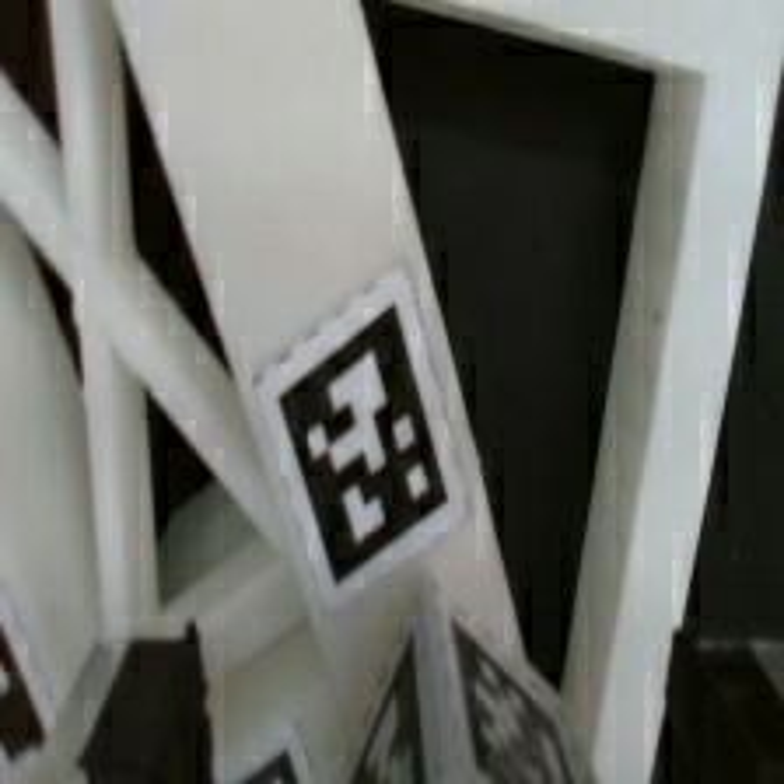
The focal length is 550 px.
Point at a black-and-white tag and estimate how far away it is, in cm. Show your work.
Location: (355, 414)
Opposite edges: (284, 464), (442, 417)
Apparent size = √((442 − 284)² + (464 − 417)²) = 165 px
Real size ≈ 2.4 cm
Distance = focal length × real size / apparent size = 550 × 2.4 / 165 = 8.0 cm
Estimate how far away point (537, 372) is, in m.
0.186
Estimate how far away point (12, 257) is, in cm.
10.1
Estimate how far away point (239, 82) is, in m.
0.077
